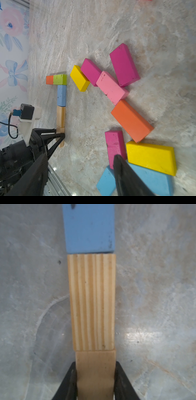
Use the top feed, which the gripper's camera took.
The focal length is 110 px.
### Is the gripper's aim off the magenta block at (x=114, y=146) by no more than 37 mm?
No.

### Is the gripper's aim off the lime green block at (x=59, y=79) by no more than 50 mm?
No.

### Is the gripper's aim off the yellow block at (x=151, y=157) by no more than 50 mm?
No.

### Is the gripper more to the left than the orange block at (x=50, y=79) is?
No.

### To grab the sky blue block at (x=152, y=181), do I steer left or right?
right

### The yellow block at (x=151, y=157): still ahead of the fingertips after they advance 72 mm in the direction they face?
No.

